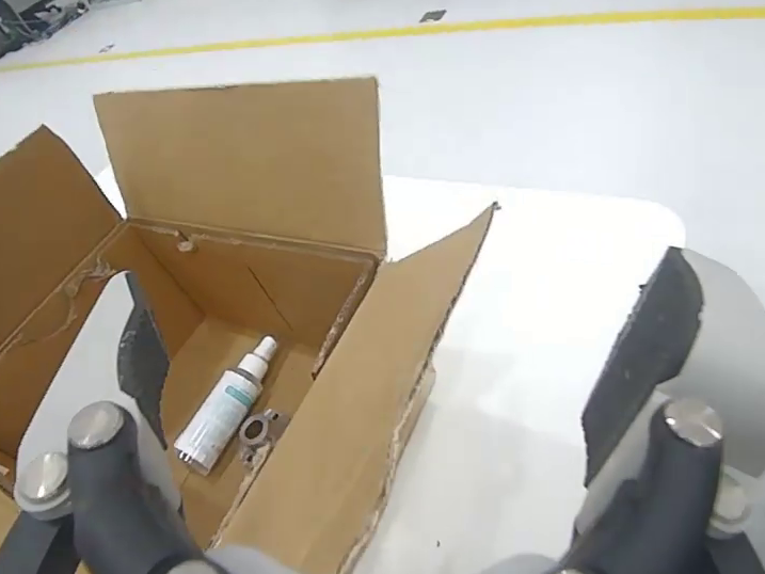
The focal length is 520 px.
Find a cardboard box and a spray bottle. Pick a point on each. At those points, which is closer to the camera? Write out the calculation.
Cardboard box: at (254, 198), depth ≈ 40.9 cm
Spray bottle: at (235, 394), depth ≈ 47.9 cm
Comparison: 40.9 < 47.9
Closer: cardboard box
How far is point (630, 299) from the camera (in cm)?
46.1
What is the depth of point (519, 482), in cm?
38.7
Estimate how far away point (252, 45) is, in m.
2.92
